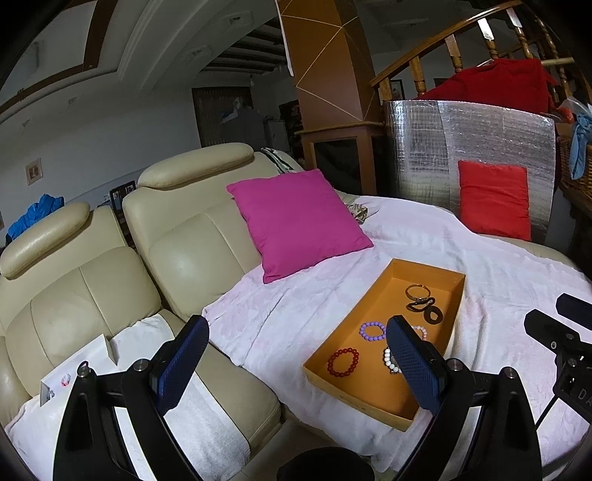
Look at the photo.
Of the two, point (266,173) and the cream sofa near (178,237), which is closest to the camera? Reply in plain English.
Of the cream sofa near (178,237) and point (266,173), the one nearer the lens is the cream sofa near (178,237).

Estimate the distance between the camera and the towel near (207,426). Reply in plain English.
Looking through the camera, the towel near (207,426) is about 30.1 centimetres away.

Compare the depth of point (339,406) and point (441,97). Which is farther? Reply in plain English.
For point (339,406) versus point (441,97), the deeper object is point (441,97).

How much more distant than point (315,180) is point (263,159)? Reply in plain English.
In this image, point (263,159) is behind point (315,180) by roughly 23.2 centimetres.

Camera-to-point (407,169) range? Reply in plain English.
Point (407,169) is at a depth of 110.9 centimetres.

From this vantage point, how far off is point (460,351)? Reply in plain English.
The depth of point (460,351) is 31.4 centimetres.

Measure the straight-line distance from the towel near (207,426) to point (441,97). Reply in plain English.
The real-world distance between the towel near (207,426) and point (441,97) is approximately 150.3 centimetres.

